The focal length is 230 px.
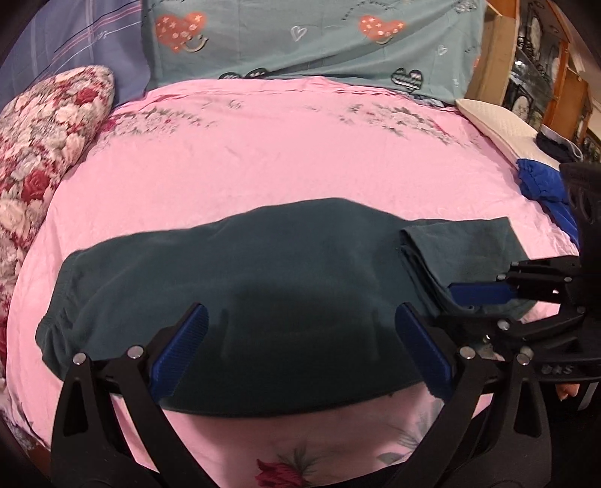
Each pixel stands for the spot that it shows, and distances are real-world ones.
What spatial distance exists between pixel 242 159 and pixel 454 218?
0.302m

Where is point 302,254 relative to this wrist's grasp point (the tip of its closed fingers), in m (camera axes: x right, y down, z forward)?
(0.002, -0.023, 0.043)

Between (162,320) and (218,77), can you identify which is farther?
(218,77)

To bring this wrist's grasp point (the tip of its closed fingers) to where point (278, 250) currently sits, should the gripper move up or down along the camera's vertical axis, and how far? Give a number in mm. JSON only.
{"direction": "up", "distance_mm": 25}

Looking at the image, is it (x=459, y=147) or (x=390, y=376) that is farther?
(x=459, y=147)

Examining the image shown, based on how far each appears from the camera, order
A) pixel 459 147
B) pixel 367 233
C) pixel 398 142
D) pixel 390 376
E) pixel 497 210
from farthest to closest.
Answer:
pixel 459 147 > pixel 398 142 > pixel 497 210 > pixel 367 233 > pixel 390 376

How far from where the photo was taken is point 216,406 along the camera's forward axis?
10.1 centimetres

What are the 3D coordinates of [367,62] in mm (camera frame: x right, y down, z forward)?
(215, -560, 553)

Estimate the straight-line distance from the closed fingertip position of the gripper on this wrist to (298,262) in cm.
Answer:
4.2

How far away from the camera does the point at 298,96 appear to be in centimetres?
49.0

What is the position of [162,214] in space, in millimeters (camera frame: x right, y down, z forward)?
(-152, -26, 222)

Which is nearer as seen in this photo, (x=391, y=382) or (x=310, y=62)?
(x=391, y=382)

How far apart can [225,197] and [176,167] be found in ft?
0.356

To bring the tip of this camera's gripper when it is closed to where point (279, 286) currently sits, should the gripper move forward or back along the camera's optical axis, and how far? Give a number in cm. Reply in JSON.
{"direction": "forward", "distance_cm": 2.6}

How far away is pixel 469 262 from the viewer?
173 mm

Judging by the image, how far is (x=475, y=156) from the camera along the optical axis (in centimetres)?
47.6

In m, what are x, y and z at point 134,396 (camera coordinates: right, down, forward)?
(-0.048, 0.046, 0.042)

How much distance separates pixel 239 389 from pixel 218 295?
66mm

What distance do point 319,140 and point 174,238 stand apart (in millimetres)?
272

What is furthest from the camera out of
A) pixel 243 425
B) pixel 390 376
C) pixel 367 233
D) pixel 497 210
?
pixel 497 210

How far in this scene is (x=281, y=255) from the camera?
172 millimetres

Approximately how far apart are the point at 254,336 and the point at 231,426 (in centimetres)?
6.3

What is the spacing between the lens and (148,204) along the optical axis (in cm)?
23.1

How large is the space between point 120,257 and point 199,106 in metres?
0.423

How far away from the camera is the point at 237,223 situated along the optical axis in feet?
0.626

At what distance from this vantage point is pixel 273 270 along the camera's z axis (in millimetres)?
164

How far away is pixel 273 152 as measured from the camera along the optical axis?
1.034 ft
